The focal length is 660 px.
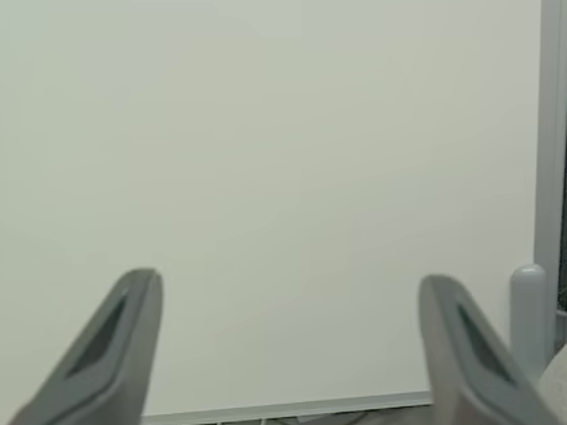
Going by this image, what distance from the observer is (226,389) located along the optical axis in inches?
31.55

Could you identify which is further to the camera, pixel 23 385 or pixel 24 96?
pixel 23 385

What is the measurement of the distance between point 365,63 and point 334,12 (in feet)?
0.186

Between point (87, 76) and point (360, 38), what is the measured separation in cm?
27.4

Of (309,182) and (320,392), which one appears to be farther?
(320,392)

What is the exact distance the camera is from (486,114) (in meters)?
0.669

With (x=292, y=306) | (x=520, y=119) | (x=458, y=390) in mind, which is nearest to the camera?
(x=458, y=390)

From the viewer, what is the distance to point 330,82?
26.11 inches

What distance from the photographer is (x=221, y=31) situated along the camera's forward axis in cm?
65.0

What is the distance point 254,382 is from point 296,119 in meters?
0.331

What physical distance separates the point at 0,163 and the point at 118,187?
126mm

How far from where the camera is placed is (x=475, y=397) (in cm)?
7.8

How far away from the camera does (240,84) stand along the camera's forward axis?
26.27 inches

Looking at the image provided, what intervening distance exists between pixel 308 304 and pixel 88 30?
37.2 cm

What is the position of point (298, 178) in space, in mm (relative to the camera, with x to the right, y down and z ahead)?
(16, -36, 700)

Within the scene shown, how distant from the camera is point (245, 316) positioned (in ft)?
2.499

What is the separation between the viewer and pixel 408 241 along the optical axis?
721 millimetres

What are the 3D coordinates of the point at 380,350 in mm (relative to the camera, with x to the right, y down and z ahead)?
(116, 166, 774)

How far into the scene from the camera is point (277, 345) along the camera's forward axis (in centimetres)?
77.6

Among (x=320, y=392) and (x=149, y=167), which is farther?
(x=320, y=392)

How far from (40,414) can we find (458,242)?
681 mm

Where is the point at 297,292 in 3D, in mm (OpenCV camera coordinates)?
(16, 92, 748)

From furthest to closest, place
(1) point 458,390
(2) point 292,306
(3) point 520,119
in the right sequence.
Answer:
(2) point 292,306 → (3) point 520,119 → (1) point 458,390
